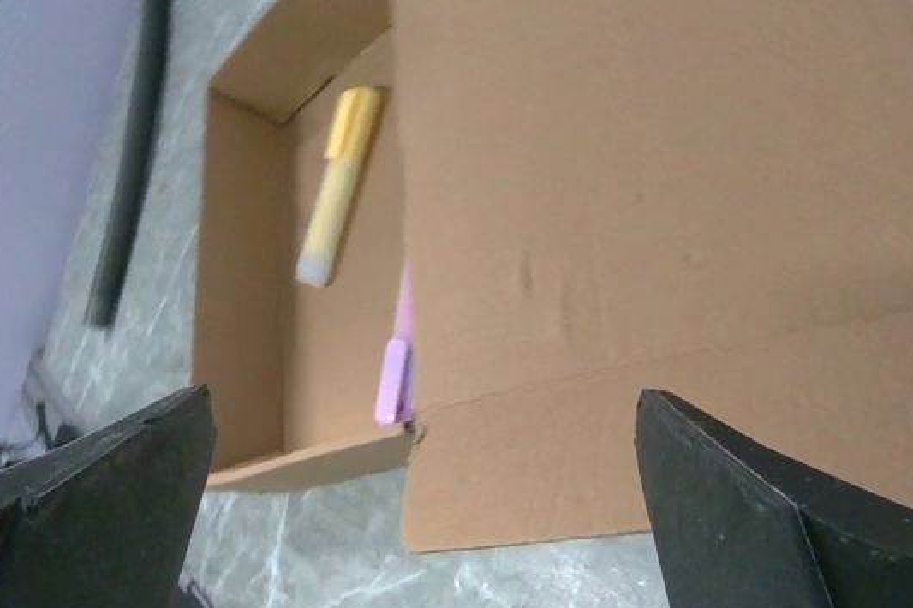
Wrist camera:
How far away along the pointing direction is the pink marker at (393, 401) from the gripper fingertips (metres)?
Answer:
0.111m.
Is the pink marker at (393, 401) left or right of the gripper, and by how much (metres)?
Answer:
Left 0.023m.
